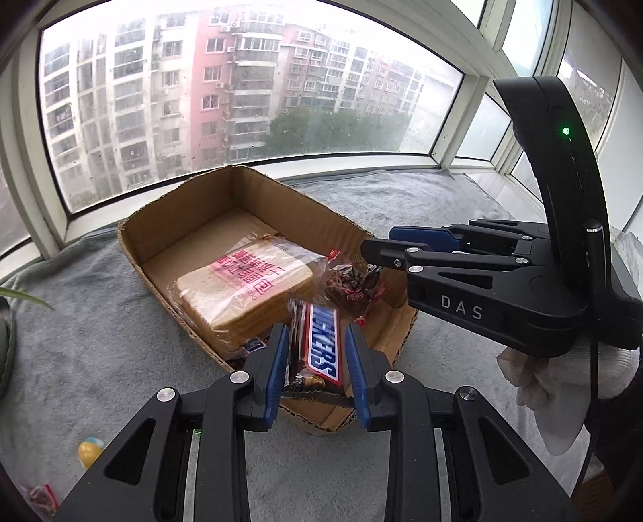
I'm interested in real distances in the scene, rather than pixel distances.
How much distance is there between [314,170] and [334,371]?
36.7cm

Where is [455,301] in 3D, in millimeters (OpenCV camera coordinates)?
(54, 14, 86)

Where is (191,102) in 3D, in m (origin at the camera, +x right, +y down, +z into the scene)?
(-0.160, -0.211, 0.235)

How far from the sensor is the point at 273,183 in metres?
0.269

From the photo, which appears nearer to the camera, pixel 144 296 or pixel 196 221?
pixel 144 296

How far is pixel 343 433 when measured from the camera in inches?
6.62

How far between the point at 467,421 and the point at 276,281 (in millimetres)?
155

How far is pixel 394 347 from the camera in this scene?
17.3cm

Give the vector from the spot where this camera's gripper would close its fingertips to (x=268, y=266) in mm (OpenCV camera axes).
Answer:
(-38, -35, 64)

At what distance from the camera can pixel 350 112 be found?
0.386 metres

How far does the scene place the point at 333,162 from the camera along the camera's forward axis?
434 mm

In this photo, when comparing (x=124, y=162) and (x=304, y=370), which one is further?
(x=124, y=162)

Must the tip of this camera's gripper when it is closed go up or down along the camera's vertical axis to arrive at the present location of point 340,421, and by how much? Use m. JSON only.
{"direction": "down", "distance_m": 0.062}

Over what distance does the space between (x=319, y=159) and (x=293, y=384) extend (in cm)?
41.1

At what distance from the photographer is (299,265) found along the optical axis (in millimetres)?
197

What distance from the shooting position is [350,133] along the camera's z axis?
0.425 m

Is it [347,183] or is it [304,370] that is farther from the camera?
[347,183]

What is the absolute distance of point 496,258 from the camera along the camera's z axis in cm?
9.1

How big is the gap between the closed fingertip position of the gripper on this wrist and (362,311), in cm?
10.2

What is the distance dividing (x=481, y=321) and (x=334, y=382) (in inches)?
2.64

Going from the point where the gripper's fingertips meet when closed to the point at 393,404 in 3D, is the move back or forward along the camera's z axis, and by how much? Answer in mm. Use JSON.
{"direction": "back", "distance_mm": 63}

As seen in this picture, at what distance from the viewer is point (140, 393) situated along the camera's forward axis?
0.148 metres

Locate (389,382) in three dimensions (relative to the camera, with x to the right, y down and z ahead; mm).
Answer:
(24, 38, 73)

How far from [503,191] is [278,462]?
1.088m

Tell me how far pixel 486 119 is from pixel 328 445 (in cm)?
107.6

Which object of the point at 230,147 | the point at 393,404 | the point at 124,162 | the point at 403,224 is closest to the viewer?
the point at 393,404

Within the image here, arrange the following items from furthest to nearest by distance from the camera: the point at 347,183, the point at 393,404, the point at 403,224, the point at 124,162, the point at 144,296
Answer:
the point at 347,183
the point at 403,224
the point at 124,162
the point at 144,296
the point at 393,404
